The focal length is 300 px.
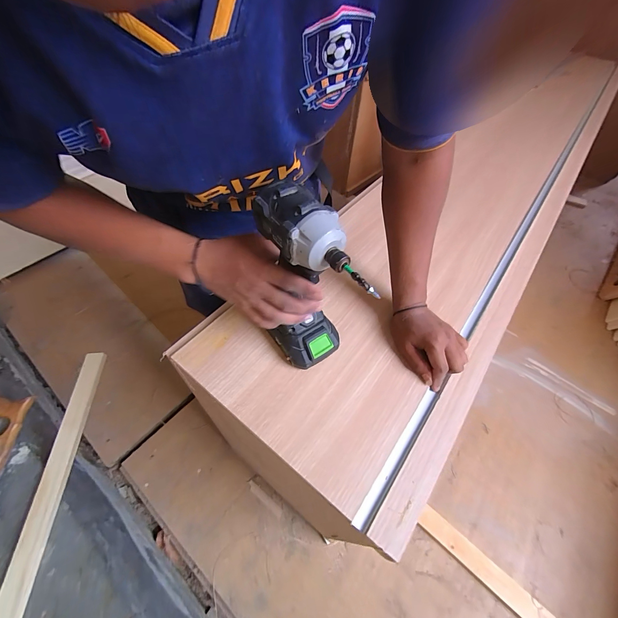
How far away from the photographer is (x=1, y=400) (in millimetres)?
709

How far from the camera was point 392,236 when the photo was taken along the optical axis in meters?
0.437

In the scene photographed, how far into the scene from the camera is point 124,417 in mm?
1031

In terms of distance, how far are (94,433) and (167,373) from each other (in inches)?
10.80

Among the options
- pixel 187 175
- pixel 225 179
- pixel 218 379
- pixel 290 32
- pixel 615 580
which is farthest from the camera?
pixel 615 580

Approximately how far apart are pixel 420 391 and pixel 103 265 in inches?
58.50

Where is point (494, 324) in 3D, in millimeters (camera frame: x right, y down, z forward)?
(316, 26, 516)

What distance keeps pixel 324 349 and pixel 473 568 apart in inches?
34.56

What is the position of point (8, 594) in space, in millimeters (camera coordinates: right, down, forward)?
(-516, 490, 520)

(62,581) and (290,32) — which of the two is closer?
(290,32)

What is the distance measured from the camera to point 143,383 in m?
1.100

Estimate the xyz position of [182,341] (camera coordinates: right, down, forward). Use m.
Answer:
(-0.196, 0.050, 0.468)

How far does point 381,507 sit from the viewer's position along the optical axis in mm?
352

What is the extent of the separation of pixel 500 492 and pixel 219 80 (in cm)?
123.3

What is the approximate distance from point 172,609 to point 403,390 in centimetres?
73.6

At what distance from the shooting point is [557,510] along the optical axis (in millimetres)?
915

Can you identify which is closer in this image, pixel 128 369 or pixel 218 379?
pixel 218 379

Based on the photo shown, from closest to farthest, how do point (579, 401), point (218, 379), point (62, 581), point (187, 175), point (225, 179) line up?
point (187, 175), point (225, 179), point (218, 379), point (62, 581), point (579, 401)

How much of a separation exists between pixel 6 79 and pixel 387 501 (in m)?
0.486

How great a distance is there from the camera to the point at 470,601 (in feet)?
2.617

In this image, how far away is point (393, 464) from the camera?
0.382m

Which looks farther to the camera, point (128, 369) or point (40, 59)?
point (128, 369)

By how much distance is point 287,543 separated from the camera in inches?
33.77
